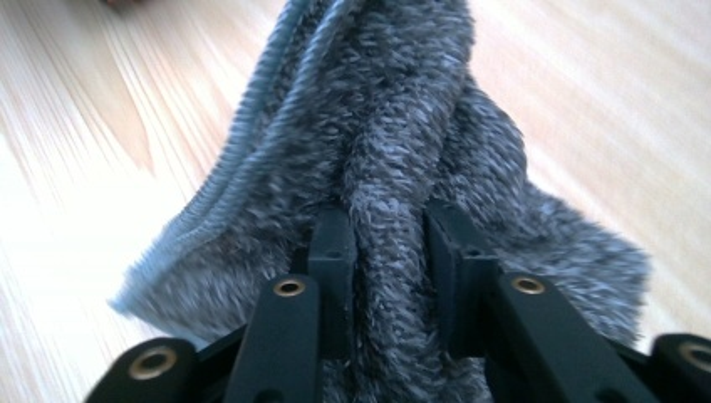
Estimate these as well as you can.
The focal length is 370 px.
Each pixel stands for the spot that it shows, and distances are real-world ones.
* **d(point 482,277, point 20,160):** 7 in.
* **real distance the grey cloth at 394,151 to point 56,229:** 5 in.
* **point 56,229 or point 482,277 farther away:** Point 56,229.
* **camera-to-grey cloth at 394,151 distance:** 4 in.
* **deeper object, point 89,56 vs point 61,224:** Point 89,56.
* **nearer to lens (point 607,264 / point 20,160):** Point 607,264.
